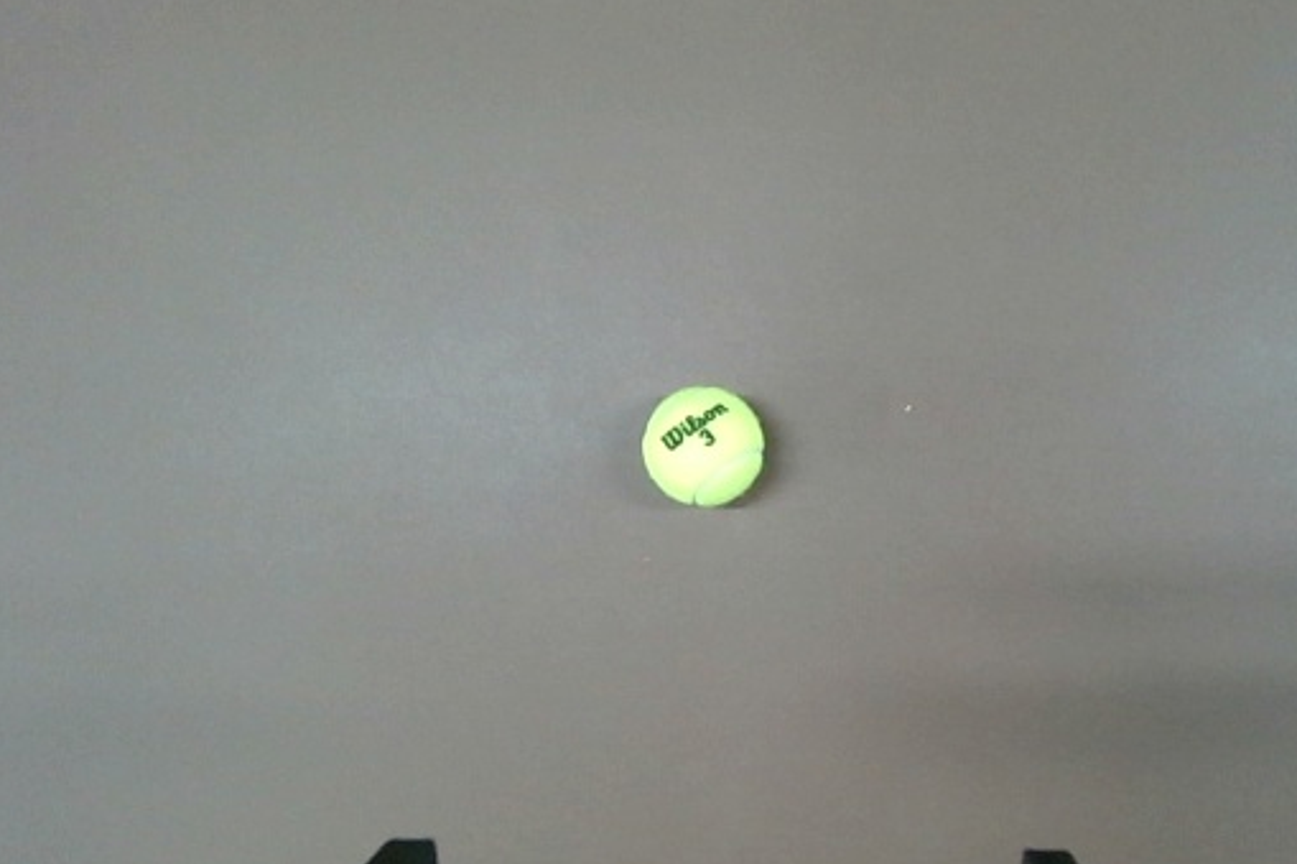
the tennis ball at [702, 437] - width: 7 centimetres
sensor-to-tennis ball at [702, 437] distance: 54 centimetres
